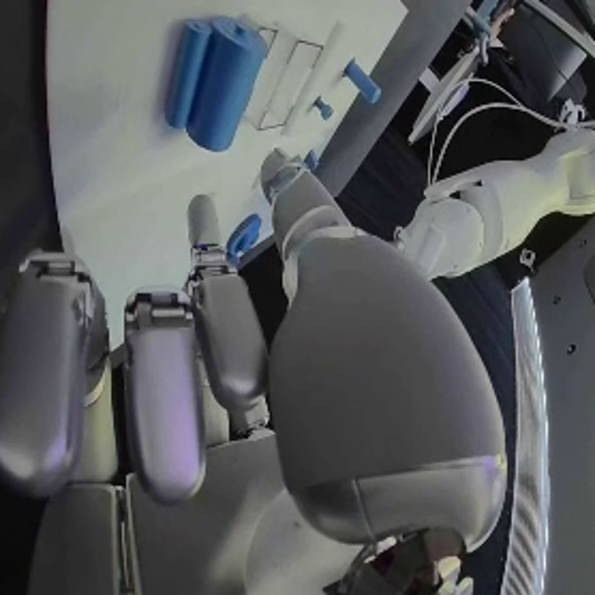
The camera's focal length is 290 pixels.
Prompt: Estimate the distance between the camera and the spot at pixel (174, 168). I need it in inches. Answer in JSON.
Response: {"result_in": 7.4}

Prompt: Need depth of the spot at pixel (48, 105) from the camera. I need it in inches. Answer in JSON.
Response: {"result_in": 3.2}

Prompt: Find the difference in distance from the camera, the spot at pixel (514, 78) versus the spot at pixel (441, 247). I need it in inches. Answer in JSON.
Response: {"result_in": 44.0}

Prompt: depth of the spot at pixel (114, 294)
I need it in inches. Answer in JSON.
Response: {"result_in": 9.2}

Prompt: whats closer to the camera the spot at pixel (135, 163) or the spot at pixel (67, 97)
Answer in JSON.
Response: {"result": "spot at pixel (67, 97)"}

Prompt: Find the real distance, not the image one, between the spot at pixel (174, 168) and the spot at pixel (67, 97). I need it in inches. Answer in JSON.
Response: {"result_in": 4.0}

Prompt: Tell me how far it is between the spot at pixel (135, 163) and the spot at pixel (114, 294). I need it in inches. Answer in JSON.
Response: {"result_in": 4.9}

